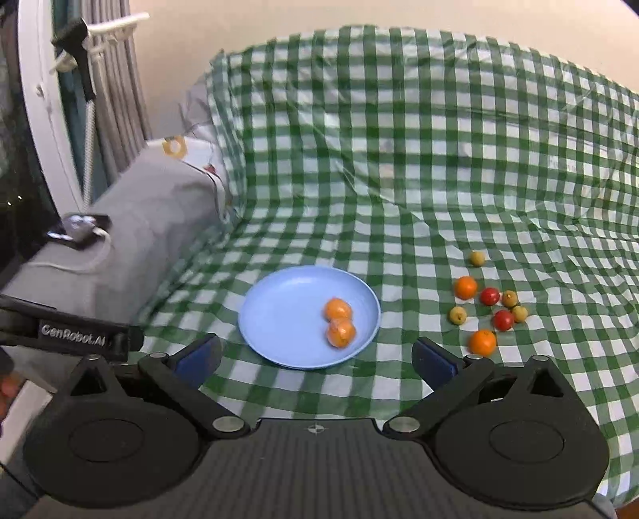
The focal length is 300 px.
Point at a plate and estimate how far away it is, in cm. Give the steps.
Location: (279, 315)
Edges: (237, 317), (380, 317)
Size in pixels = 380 - 237 = 143 px
True size ≈ 19.8 cm
Depth = focal length · true size / size in pixels = 300 · 19.8 / 143 = 41.5 cm
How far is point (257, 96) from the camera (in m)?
0.611
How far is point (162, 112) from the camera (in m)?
0.876
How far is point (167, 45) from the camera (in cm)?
71.3
